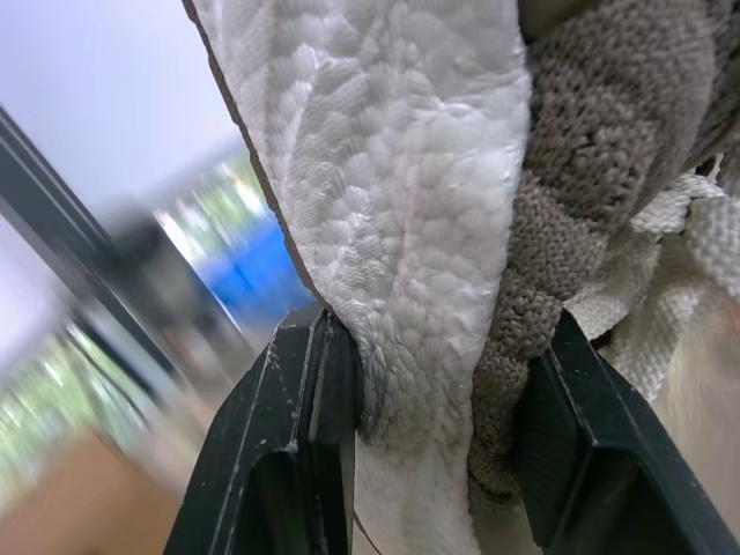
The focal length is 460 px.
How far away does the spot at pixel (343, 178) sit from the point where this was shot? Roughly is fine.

About 7 centimetres.

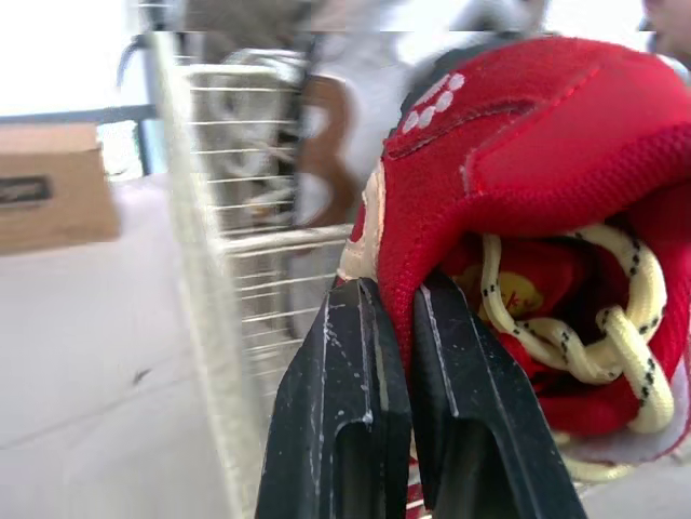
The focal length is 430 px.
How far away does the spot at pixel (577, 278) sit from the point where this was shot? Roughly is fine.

About 8 centimetres.

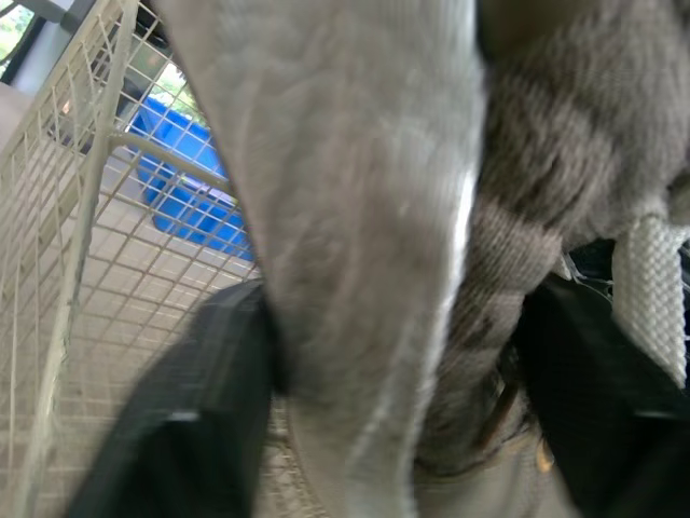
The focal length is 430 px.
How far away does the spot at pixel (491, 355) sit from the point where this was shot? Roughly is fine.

About 8 centimetres.

